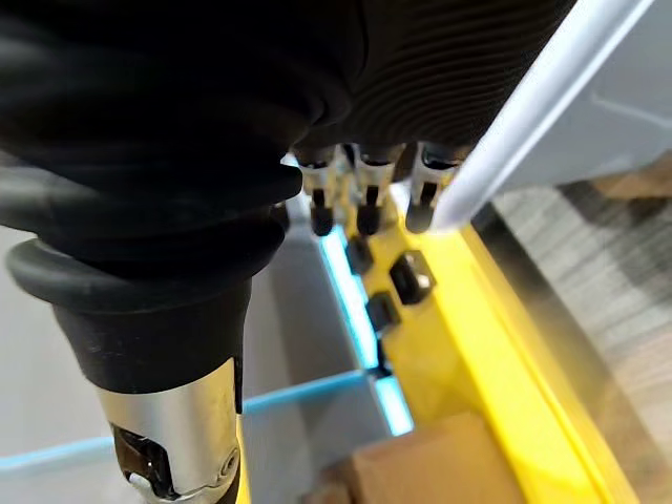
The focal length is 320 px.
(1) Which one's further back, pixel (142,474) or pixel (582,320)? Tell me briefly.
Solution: My answer is pixel (582,320).
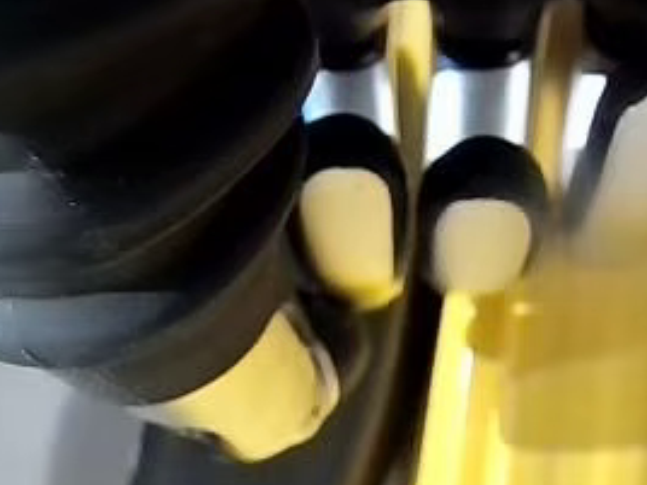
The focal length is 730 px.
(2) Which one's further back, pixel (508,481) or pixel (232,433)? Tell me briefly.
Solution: My answer is pixel (508,481).
